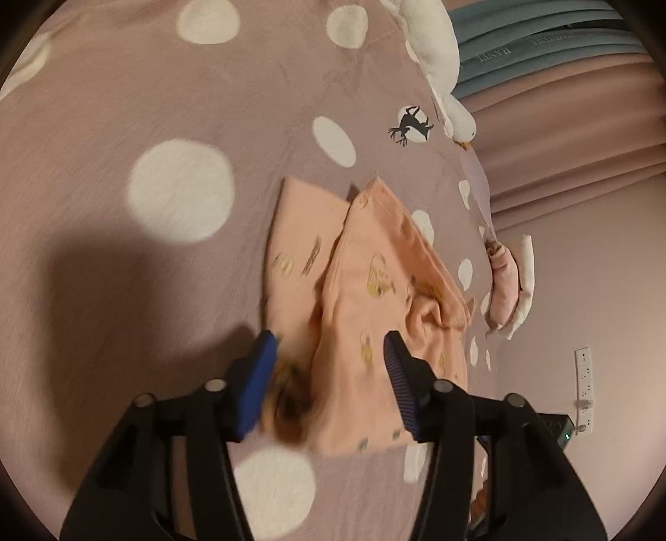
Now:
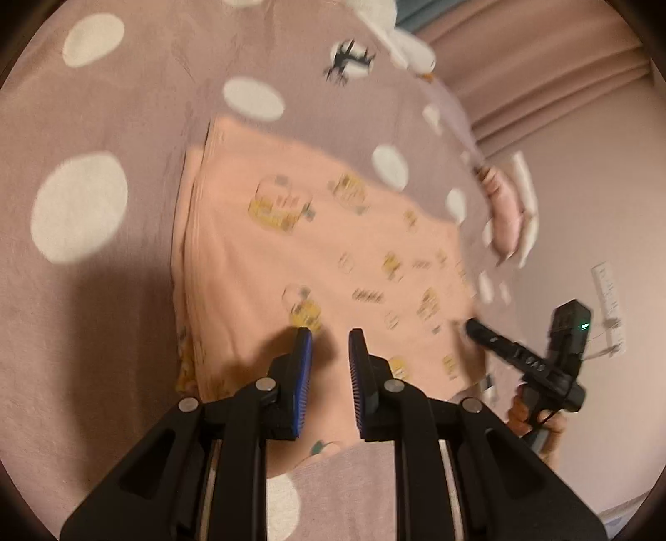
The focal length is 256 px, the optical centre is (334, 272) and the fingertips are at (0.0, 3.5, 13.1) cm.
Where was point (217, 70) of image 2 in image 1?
[311, 102]
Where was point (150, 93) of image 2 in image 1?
[256, 102]
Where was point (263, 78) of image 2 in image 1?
[344, 124]
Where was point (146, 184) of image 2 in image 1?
[250, 194]
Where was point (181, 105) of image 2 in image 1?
[281, 126]
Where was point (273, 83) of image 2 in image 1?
[350, 131]
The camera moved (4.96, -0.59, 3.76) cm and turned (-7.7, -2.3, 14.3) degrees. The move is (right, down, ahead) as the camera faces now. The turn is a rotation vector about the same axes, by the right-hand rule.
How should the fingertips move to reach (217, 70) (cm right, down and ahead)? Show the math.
Match in image 1: (311, 102)
Lens distortion: too large to triangulate
Depth: about 17.3 cm
Right of the camera: about -11.4 cm
Down from the camera: about -19.9 cm
Offset = (right, down, depth) - fingertips = (-11.4, -19.9, 17.3) - (0.0, 3.5, 13.1) = (-11.4, -23.4, 4.2) cm
Between the fingers? no
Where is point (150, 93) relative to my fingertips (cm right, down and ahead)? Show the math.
Match in image 1: (256, 102)
Lens distortion: too large to triangulate
Depth: about 12.5 cm
Right of the camera: about -14.8 cm
Down from the camera: about -14.4 cm
Offset = (right, down, depth) - fingertips = (-14.8, -14.4, 12.5) - (0.0, 3.5, 13.1) = (-14.8, -17.9, -0.6) cm
Between the fingers? no
